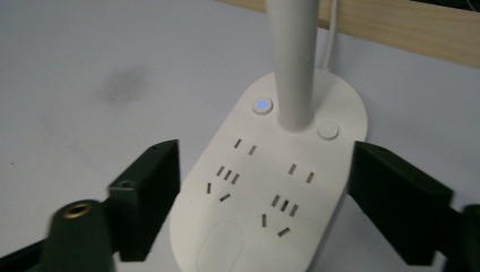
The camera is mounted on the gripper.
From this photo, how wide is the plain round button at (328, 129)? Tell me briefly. The width of the plain round button at (328, 129) is 14 mm.
